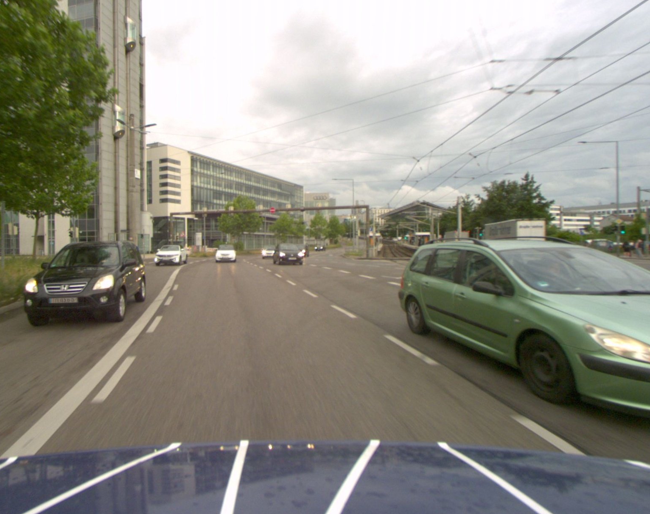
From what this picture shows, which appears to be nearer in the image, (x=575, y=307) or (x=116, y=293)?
(x=575, y=307)

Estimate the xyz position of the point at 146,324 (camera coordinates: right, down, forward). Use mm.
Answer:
(-3805, 1422, 7594)

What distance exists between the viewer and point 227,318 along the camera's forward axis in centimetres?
840

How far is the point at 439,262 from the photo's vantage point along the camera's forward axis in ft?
20.4

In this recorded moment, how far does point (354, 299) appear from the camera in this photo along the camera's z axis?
37.6 feet

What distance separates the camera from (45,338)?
244 inches

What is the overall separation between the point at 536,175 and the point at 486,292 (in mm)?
69876

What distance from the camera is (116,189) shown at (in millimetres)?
48603

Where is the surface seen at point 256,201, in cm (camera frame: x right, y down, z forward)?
(-1245, -964, 6572)

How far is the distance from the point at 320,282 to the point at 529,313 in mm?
11584

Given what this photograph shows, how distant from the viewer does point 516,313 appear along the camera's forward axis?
4.74 m

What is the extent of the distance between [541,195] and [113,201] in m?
64.4

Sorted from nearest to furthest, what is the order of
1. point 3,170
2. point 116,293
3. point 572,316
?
point 572,316, point 116,293, point 3,170

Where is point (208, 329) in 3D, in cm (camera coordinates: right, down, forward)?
(-232, 142, 725)

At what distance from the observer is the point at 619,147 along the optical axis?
145 feet

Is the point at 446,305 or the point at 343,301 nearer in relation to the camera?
the point at 446,305

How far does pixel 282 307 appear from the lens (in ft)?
33.1

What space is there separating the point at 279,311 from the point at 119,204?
50.1 metres

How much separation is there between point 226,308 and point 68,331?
3731 millimetres

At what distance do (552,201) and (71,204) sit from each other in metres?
68.5

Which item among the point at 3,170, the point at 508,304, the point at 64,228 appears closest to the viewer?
the point at 508,304

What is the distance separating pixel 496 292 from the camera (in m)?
6.31

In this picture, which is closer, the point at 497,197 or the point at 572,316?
the point at 572,316
